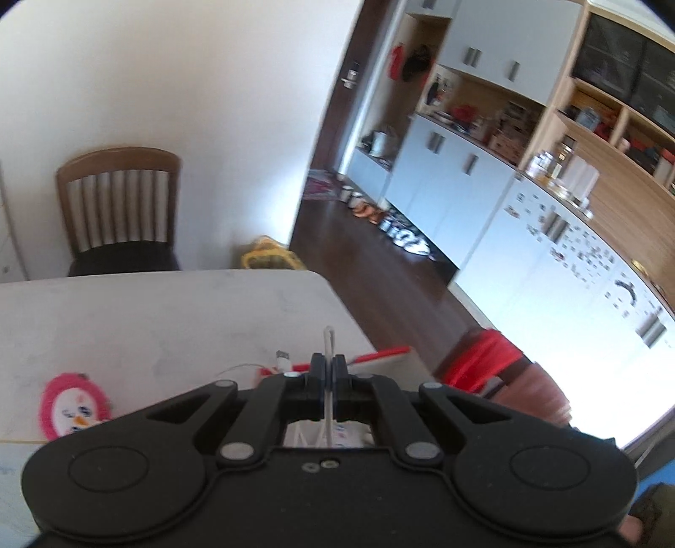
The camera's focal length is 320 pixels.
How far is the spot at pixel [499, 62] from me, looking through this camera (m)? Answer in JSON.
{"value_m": 1.417}
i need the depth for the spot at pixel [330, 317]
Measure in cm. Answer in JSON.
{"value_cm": 55.0}
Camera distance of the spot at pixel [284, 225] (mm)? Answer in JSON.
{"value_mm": 1406}
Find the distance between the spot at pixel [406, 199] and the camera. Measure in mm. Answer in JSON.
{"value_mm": 2384}
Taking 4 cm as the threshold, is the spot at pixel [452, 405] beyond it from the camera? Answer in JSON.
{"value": true}
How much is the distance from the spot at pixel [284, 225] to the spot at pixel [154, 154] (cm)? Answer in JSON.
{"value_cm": 69.8}
